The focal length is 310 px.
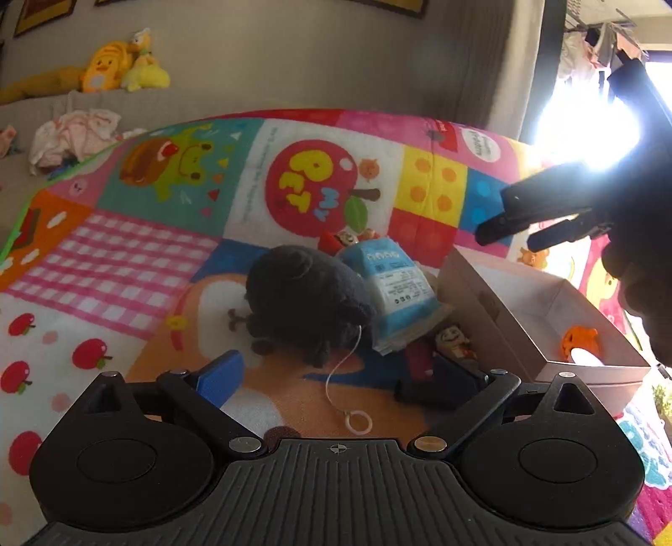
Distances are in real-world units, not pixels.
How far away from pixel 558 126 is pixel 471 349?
101.16 inches

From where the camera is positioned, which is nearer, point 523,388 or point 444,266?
point 523,388

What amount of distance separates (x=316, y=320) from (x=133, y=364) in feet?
0.420

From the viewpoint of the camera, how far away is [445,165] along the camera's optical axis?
410 mm

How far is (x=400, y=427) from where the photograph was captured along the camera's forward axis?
184 mm

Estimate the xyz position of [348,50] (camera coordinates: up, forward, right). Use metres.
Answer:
(0.890, 0.996, 0.048)

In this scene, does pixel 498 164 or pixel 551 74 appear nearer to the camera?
pixel 498 164

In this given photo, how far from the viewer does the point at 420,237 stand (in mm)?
411

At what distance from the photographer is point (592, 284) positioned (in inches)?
18.19

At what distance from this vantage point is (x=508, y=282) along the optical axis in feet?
1.149

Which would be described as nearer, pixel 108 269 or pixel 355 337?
pixel 355 337

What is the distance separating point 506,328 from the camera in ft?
0.688

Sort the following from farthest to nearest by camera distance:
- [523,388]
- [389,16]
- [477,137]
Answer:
1. [389,16]
2. [477,137]
3. [523,388]

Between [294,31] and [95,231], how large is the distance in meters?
1.126

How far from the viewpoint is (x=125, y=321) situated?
201mm

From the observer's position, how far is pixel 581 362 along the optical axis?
0.729ft

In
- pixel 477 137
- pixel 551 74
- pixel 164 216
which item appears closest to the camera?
pixel 164 216

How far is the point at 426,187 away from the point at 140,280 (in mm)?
362

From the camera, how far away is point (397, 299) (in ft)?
0.842

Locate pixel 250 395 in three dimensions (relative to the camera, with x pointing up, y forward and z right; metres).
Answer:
(-0.073, 0.181, -0.053)

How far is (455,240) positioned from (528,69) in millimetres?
554

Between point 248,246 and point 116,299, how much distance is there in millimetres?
173

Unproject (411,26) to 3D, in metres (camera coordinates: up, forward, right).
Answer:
(1.010, 0.939, 0.305)
